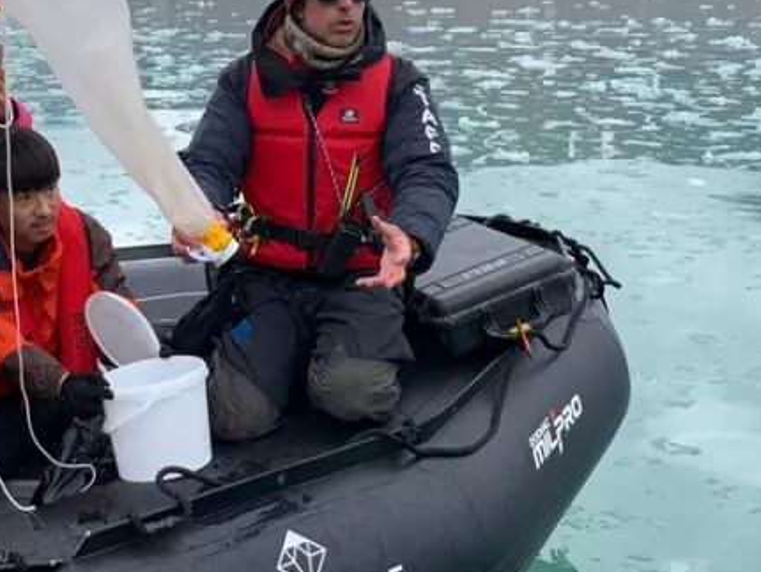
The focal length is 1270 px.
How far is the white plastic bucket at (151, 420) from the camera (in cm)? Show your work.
Endpoints: (153, 358), (153, 482)
True span ≈ 26.8 cm
Apparent span = 482 - 358 = 124 px
Depth = focal length × true span / apparent span = 1270 × 26.8 / 124 = 274.5 cm
